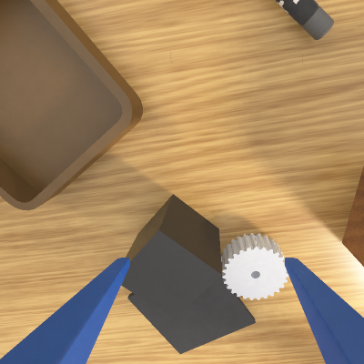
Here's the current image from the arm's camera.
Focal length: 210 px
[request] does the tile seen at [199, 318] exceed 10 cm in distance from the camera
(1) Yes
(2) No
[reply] (1) Yes
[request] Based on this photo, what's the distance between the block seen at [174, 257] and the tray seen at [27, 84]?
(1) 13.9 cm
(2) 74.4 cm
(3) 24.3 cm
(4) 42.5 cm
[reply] (1) 13.9 cm
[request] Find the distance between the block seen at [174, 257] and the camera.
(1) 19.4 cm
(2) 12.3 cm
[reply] (2) 12.3 cm
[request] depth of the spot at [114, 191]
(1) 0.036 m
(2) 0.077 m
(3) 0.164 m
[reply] (3) 0.164 m
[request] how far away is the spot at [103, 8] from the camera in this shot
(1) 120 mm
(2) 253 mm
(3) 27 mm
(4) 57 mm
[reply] (1) 120 mm
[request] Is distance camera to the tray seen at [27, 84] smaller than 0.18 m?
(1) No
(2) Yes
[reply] (2) Yes
